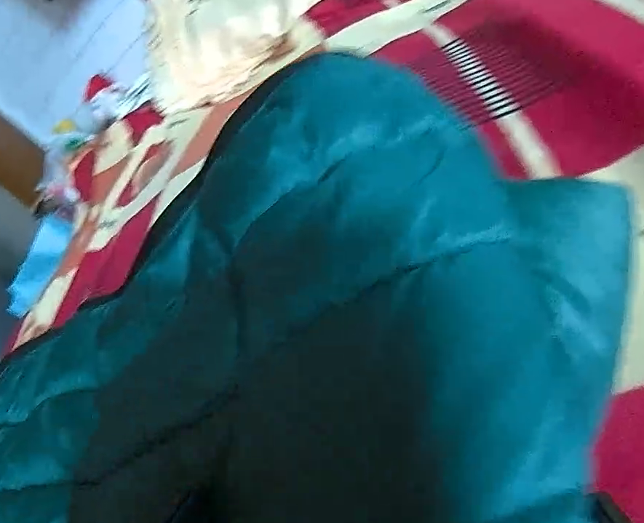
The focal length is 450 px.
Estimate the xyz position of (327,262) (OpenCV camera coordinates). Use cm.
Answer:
(0.1, 0.0, 9.8)

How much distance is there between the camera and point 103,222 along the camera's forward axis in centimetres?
73.2

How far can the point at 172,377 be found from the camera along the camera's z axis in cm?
12.5

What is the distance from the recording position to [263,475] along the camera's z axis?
8.7cm

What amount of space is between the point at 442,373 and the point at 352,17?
0.80 metres

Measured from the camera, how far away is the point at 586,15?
0.24 m

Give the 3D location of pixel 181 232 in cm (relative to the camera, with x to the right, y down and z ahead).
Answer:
(-5.1, -1.2, 15.8)

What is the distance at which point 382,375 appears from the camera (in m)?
0.08

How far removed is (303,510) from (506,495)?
0.04 m

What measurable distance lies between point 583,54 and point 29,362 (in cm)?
35.4

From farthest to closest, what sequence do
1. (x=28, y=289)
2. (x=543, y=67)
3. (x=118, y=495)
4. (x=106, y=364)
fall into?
(x=28, y=289), (x=543, y=67), (x=106, y=364), (x=118, y=495)

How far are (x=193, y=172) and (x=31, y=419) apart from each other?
420 mm

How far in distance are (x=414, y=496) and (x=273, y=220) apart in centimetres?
7.8

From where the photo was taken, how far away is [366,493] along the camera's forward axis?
70 millimetres

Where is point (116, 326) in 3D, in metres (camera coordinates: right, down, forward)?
(-0.087, 0.023, 0.173)

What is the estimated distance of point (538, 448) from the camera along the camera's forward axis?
62 millimetres

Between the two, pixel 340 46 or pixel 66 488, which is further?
pixel 340 46

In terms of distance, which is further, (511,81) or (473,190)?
(511,81)

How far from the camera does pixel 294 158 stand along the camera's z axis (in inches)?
4.73

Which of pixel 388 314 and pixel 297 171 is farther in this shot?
pixel 297 171

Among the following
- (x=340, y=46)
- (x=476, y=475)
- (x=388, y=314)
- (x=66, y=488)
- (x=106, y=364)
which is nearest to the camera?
(x=476, y=475)

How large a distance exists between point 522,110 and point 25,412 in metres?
0.31

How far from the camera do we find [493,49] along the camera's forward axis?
0.29 meters
